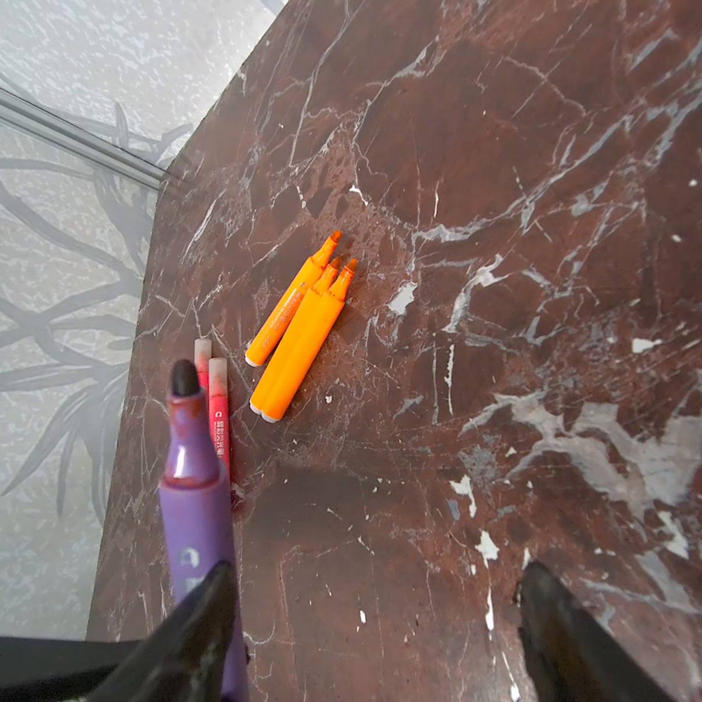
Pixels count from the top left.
Which wording, closer to or farther from, turns 'the purple pen at pixel x=194, y=488 is ___ the lens than the orange pen at pixel x=268, y=337' into a correct statement?
Answer:
closer to
If the gripper moved a little to the right in this view, would it get closer to the pen cap at pixel x=217, y=367?
Answer:
no
If depth is the z coordinate along the optical axis, pointing away from the lens, is the depth of the purple pen at pixel x=194, y=488 lower than that of the orange pen at pixel x=268, y=337?
Answer:
yes
To get the pen cap at pixel x=217, y=367 out of the picture by the longest sideways route, do I slide it left or right?
Answer:
right
